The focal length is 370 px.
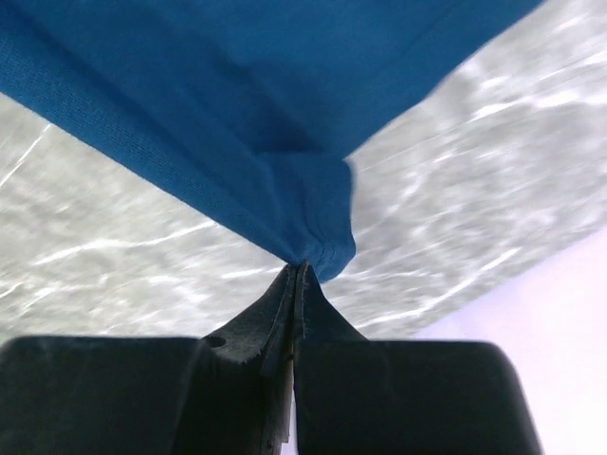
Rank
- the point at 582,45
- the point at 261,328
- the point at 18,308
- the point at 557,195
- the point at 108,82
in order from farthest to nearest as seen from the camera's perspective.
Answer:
the point at 557,195, the point at 18,308, the point at 582,45, the point at 108,82, the point at 261,328

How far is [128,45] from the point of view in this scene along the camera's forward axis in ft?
0.45

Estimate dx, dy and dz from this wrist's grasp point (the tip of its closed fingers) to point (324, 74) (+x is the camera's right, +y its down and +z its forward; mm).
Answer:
(11, -86, 16)

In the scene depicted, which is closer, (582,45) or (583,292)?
(582,45)

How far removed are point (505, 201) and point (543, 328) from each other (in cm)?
13.0

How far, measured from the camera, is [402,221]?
0.804ft

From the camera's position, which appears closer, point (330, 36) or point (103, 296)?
point (330, 36)

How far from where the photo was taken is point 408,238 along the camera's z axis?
0.844 feet

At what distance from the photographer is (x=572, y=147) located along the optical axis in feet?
0.78

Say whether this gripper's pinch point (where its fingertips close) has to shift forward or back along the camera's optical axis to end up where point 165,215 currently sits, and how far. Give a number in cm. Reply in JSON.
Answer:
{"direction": "forward", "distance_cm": 5.0}

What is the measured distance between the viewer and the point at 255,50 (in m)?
0.15

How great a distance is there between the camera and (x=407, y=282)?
0.29m

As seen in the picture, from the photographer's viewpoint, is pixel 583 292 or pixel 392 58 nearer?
pixel 392 58

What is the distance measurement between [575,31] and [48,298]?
321mm

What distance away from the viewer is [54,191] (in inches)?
6.93

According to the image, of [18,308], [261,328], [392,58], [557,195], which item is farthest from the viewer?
[557,195]

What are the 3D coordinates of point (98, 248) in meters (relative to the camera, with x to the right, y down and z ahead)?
(-0.117, 0.013, 0.203)

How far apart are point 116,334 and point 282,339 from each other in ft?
0.73

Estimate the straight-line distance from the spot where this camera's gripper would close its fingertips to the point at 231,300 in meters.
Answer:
0.12

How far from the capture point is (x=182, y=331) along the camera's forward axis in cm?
26.7

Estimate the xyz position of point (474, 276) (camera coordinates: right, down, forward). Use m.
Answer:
(0.136, 0.042, 0.308)

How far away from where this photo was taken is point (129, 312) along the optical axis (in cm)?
24.2

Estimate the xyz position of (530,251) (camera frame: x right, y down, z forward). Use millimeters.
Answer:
(180, 21, 304)

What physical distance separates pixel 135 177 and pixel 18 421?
0.17 m

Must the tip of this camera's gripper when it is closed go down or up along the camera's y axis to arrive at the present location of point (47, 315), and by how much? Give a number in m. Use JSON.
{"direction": "down", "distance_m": 0.037}

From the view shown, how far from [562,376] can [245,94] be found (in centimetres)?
30.9

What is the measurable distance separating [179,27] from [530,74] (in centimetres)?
17.4
